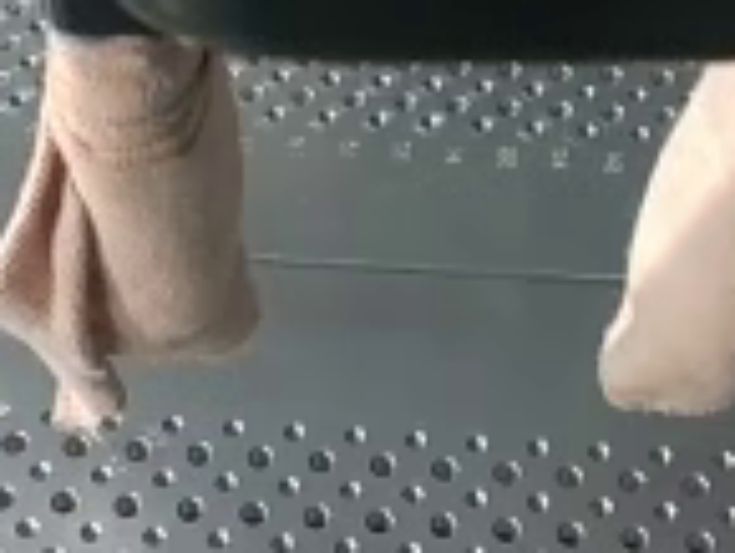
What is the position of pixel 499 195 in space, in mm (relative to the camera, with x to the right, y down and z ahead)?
(49, -30, 568)

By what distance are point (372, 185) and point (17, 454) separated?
16.2 cm

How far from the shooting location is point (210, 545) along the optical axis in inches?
19.02

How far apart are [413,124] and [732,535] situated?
0.20 metres

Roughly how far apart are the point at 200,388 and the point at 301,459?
0.143 feet

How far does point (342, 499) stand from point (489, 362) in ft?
0.24

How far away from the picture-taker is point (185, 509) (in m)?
0.49

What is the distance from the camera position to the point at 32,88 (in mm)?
597

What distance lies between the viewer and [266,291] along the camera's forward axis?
1.772 feet

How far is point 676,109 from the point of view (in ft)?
1.95

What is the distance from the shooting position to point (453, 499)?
0.49 metres

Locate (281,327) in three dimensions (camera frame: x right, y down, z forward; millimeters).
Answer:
(-30, 17, 532)

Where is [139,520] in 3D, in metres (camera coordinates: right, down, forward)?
(-0.072, 0.076, 0.488)

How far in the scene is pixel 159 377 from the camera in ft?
1.70

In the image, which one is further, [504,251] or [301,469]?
[504,251]

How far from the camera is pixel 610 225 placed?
0.56 metres

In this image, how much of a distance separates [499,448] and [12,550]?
6.19 inches

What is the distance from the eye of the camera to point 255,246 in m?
0.55

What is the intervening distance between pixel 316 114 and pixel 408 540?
0.18 metres
